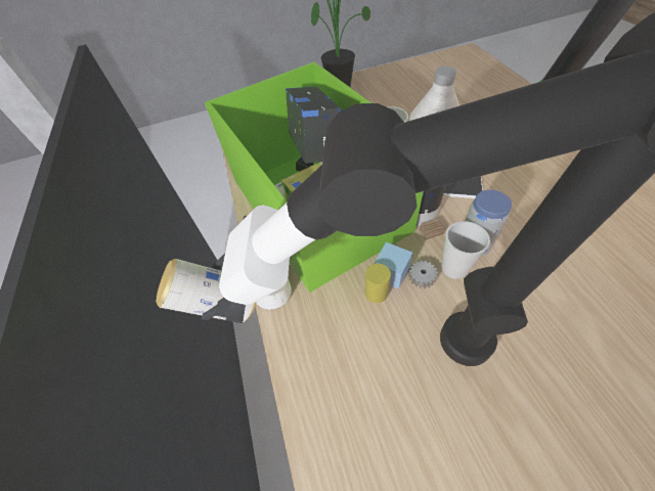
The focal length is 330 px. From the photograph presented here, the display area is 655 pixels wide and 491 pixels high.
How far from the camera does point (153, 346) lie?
73.1cm

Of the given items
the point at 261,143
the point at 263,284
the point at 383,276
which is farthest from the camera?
the point at 261,143

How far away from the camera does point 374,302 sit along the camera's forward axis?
624mm

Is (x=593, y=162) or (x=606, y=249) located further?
(x=606, y=249)

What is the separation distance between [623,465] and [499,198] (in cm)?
41.4

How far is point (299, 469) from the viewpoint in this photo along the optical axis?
1.573 feet

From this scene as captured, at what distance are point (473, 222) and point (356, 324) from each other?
27.9cm

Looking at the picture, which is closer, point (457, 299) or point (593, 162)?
point (593, 162)

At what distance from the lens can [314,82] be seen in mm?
768

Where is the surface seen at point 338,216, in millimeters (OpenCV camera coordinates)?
(7, -20, 228)

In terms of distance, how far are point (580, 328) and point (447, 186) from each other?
379 mm

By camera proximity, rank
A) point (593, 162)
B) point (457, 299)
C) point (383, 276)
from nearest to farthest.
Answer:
point (593, 162)
point (383, 276)
point (457, 299)

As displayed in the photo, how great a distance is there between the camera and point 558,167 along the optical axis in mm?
798

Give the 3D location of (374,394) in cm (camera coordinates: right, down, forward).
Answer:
(7.4, 23.6, 53.1)

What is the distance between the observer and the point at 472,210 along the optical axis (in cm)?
59.7

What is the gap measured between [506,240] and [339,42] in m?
0.738

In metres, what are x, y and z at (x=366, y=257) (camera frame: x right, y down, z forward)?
(0.080, 0.024, 0.676)

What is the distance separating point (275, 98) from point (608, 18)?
0.631 meters

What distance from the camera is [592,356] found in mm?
539

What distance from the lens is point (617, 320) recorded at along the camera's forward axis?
570 millimetres

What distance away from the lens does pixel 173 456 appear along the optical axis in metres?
0.674

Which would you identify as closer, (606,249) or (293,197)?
(293,197)

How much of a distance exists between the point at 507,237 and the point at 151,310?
802 mm
